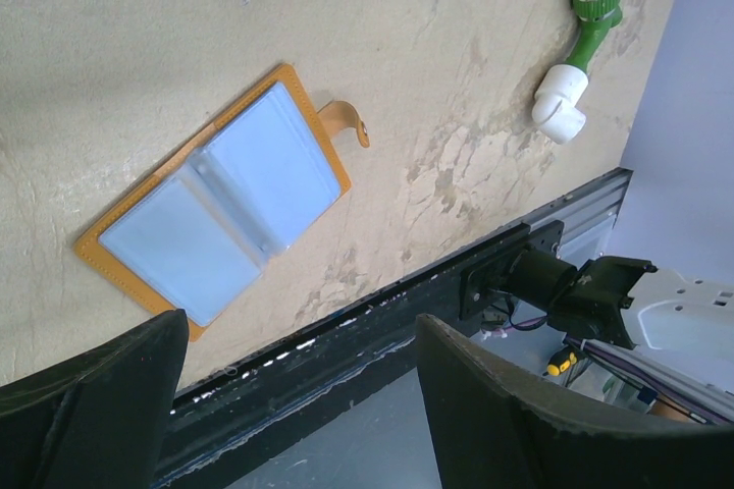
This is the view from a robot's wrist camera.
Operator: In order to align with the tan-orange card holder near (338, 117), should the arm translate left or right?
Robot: Right!
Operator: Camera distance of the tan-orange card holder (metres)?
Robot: Approximately 0.295 m.
